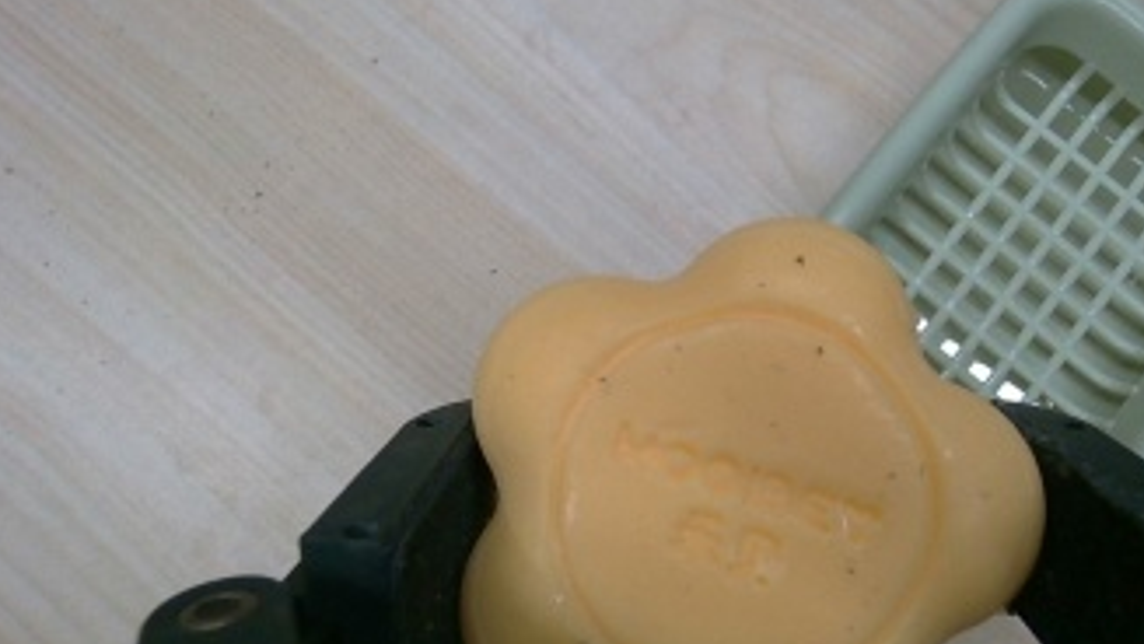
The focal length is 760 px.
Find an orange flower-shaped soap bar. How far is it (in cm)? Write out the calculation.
Position in the image: (767, 523)
Edge pixels: (476, 396), (1003, 603)
Size in the image = √((1003 − 476)² + (603 − 396)²) = 566 px
True size ≈ 5.9 cm
Depth = focal length × true size / size in the image = 760 × 5.9 / 566 = 7.9 cm
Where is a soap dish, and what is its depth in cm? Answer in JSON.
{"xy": [1089, 197], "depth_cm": 17.6}
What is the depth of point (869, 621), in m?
0.071
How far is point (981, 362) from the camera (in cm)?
17.3
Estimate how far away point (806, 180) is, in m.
0.187
